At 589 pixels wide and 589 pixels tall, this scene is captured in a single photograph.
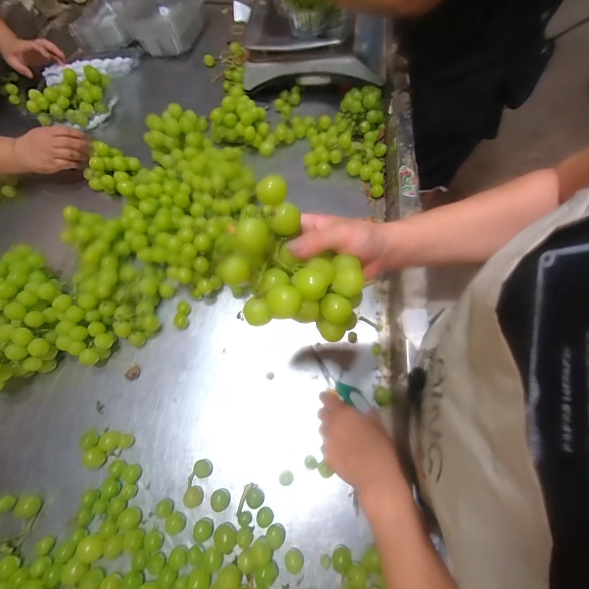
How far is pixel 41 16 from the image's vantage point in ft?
2.930

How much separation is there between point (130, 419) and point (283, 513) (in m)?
0.264

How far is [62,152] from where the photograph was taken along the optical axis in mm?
613

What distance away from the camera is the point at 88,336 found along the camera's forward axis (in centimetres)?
48.7

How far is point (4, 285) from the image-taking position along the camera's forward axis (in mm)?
461

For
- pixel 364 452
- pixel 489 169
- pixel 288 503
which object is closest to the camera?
pixel 364 452

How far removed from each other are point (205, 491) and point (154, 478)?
79 millimetres

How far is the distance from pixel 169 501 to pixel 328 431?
250mm

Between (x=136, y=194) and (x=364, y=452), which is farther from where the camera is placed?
(x=136, y=194)

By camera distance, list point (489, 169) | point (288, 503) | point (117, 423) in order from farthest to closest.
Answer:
point (489, 169), point (117, 423), point (288, 503)

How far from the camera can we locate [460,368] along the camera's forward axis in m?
0.197

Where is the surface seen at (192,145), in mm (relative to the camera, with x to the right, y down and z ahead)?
(-207, -302, 621)

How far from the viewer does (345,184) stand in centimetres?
62.9

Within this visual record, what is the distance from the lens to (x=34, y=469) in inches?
17.46

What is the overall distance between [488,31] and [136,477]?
0.942m

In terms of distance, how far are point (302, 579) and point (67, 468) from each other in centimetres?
35.6

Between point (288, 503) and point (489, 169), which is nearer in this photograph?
point (288, 503)

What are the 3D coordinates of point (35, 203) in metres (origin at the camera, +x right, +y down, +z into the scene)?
(-0.564, -0.198, 0.668)

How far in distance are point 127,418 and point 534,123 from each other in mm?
2384

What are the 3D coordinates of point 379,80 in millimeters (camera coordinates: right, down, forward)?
(190, -479, 687)

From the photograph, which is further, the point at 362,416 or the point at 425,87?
the point at 425,87

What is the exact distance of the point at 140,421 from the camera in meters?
0.467

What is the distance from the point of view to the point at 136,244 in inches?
21.93
